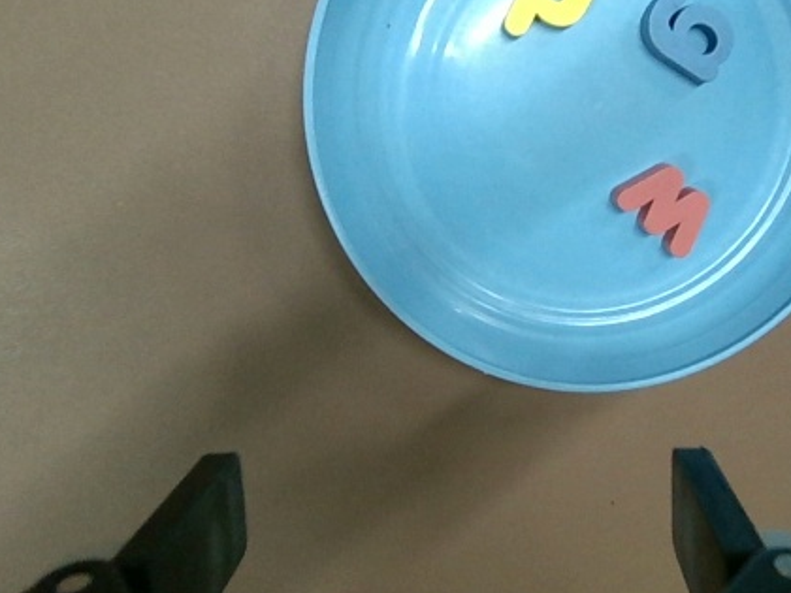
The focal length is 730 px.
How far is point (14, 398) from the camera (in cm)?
25.1
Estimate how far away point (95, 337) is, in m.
0.251
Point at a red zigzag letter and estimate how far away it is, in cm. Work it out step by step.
Location: (673, 209)
Edge pixels: (637, 178), (699, 232)
Span in the image = √((699 - 637)² + (232 - 178)²) = 82 px
Actual span ≈ 3.1 cm
Distance = focal length × actual span / span in the image = 730 × 3.1 / 82 = 27.6 cm
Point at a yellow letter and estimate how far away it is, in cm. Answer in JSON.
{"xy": [533, 2], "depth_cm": 24.1}
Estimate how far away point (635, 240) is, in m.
0.266
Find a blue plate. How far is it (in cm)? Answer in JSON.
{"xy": [475, 149], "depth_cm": 25.3}
